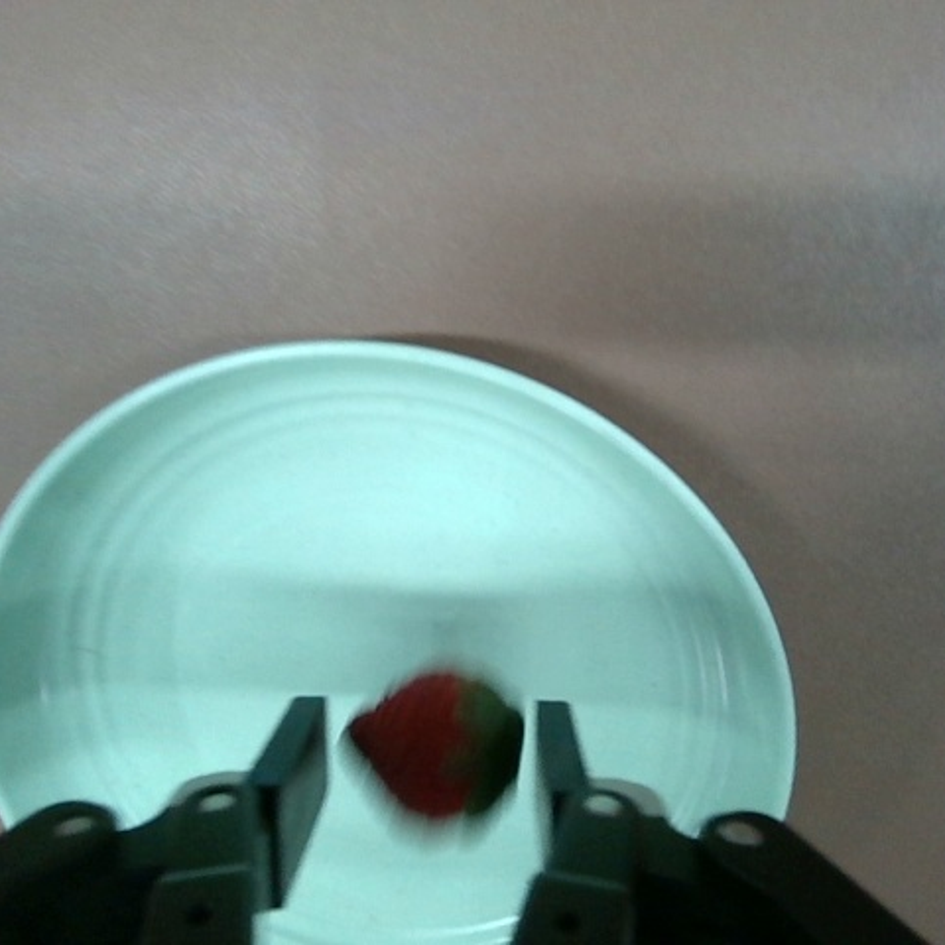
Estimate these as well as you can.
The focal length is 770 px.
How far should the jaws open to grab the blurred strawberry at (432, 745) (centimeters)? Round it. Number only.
3
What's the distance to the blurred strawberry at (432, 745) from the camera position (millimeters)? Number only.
163
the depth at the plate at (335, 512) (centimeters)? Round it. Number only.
19
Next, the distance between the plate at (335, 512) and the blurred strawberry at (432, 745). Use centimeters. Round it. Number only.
6
